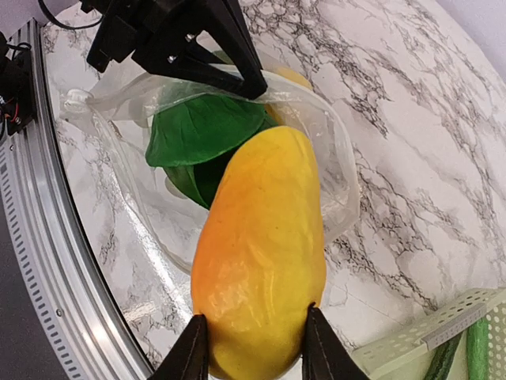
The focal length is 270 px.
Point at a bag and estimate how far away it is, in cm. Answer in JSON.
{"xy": [115, 112], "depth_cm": 15.9}
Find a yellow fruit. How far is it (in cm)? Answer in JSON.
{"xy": [258, 269], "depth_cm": 8.6}
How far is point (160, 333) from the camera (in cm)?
27.1
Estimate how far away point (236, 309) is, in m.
0.082
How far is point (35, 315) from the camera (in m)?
0.279
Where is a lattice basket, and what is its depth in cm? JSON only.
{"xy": [399, 356], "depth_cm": 18.2}
